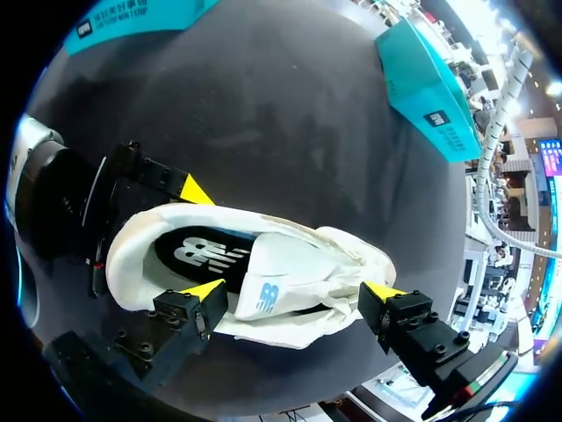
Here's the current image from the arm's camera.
How far off is the dark insole located at [198, 255] from whoever took this picture (inches)? Roughly is fine. Format: JSON
Answer: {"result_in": 5}
Camera-to-white tongue located at [281, 280] range (inches)? Roughly is fine. Format: JSON
Answer: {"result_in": 5}
Camera-to-point at [206, 136] range (inches)? Roughly is fine. Format: JSON
Answer: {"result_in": 7}
does the point at [371, 70] sit closer to the lens than the point at [212, 340] does
Format: JSON
Answer: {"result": false}
